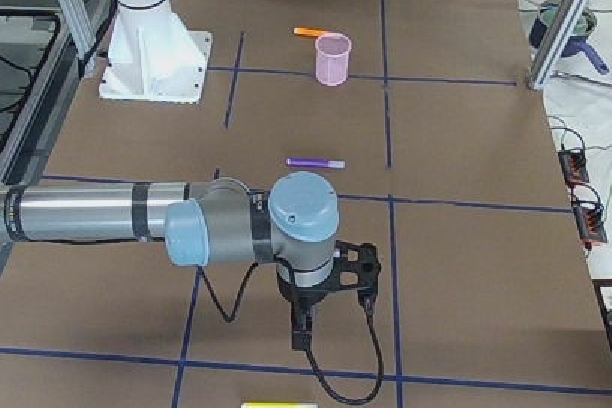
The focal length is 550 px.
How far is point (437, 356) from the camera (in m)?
1.034
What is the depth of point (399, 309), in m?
1.087
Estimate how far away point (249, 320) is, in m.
1.073
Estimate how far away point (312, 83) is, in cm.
145.4
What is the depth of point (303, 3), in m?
1.656
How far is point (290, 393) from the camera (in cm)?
99.3
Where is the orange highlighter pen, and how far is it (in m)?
(297, 30), 1.572 m
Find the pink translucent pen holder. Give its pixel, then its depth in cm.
(332, 56), 139.5 cm
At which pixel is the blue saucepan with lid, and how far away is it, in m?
(576, 42), 1.604 m
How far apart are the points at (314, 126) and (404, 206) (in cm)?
30.7
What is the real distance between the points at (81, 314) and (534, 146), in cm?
108.3
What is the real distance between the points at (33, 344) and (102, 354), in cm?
13.6
